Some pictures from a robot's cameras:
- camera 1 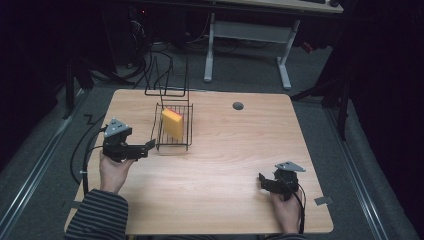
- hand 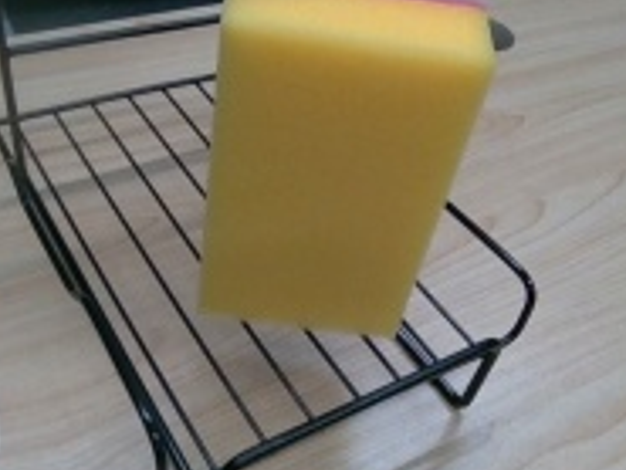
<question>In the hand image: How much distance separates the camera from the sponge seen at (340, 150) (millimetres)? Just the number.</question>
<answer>205</answer>
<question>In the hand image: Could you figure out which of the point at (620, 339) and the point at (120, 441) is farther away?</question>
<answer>point at (620, 339)</answer>
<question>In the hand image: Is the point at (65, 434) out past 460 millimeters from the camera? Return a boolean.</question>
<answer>False</answer>
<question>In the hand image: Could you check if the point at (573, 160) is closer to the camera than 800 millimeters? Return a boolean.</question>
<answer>True</answer>
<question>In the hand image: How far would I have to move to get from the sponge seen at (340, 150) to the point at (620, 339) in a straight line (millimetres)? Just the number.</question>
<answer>188</answer>
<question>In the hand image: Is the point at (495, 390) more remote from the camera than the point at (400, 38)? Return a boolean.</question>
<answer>True</answer>
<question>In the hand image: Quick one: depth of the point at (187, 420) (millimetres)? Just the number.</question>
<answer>257</answer>
